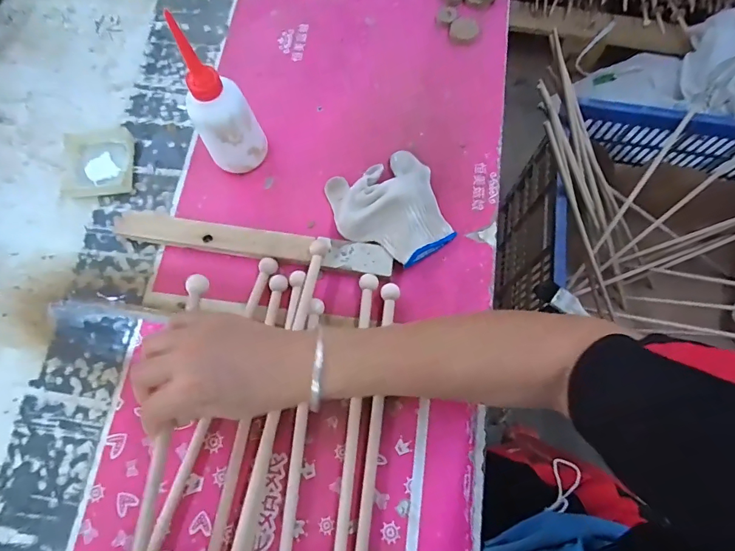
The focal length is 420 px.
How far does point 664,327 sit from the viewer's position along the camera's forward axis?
0.882 m

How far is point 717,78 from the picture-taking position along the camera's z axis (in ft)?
3.530

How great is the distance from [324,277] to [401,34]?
328 mm

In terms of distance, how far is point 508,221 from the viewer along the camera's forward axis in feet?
3.575

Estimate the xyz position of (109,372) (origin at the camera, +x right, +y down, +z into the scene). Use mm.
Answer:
(-253, 96, 412)

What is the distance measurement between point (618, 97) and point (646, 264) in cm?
48.1

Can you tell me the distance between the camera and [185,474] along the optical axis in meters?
0.379

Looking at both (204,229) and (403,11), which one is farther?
(403,11)

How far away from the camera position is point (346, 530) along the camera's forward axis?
0.362 meters

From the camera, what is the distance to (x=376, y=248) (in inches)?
17.05

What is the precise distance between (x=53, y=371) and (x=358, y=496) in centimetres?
32.0

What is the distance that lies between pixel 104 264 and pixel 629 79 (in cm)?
129.8

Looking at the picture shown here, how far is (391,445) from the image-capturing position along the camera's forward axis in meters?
0.389

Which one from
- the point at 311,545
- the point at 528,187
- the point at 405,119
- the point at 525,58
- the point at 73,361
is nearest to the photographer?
the point at 311,545

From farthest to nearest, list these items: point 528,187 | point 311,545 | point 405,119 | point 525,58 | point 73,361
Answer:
point 525,58
point 528,187
point 405,119
point 73,361
point 311,545

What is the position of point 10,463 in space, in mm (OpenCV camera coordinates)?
(-330, 174, 388)

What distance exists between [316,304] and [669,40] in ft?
4.517

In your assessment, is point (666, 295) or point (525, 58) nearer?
point (666, 295)

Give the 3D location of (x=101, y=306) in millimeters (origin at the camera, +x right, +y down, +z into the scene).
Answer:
(-273, 32, 432)

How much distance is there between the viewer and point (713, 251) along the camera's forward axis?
101.8 cm

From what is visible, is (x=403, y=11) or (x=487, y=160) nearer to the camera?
(x=487, y=160)

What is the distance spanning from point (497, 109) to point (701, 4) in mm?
1178

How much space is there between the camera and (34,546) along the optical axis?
1.212 ft
